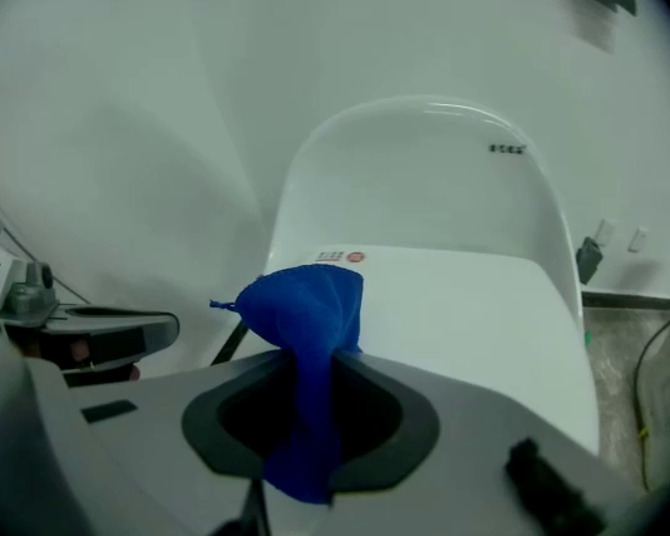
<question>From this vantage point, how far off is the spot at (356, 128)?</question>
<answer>It's about 0.209 m away.</answer>
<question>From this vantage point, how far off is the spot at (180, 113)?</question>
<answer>It's about 0.330 m away.</answer>
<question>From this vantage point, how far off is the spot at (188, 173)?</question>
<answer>It's about 0.411 m away.</answer>
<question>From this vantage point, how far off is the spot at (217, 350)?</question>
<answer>It's about 0.580 m away.</answer>
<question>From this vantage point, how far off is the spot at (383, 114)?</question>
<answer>It's about 0.196 m away.</answer>
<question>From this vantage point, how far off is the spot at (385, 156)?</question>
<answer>It's about 0.217 m away.</answer>
